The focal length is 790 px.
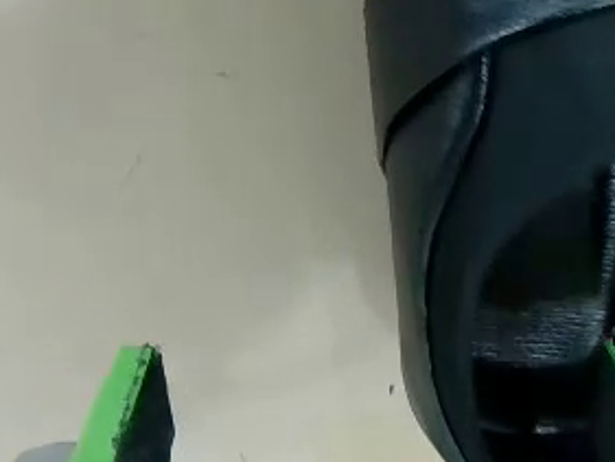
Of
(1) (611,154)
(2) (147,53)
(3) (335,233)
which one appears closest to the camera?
(1) (611,154)

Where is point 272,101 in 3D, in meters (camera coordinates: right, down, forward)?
(-0.009, -0.031, 0.191)

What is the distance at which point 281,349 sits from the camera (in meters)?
0.230

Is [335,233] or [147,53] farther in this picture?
[335,233]

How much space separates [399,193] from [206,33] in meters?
0.080

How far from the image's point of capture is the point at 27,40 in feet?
0.581

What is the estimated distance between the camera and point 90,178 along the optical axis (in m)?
0.197

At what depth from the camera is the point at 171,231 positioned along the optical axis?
207 mm

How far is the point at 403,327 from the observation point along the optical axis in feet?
0.450

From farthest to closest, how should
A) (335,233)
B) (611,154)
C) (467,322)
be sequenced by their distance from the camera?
1. (335,233)
2. (467,322)
3. (611,154)

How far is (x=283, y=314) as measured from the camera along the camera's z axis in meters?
0.223

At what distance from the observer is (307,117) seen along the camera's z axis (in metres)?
0.194

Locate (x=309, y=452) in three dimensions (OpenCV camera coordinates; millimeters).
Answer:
(0, 73, 253)

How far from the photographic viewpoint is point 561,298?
5.31 inches

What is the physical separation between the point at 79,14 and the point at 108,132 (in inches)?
1.20

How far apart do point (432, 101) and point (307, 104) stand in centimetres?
8.3

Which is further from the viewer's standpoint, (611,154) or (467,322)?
(467,322)

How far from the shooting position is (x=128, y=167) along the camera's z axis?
0.643 ft

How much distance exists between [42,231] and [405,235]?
0.118 m

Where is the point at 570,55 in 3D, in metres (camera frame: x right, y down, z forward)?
(0.035, -0.023, 0.099)

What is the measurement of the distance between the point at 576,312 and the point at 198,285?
0.365 feet

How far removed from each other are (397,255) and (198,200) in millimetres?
86

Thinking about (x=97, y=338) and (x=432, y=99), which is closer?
(x=432, y=99)
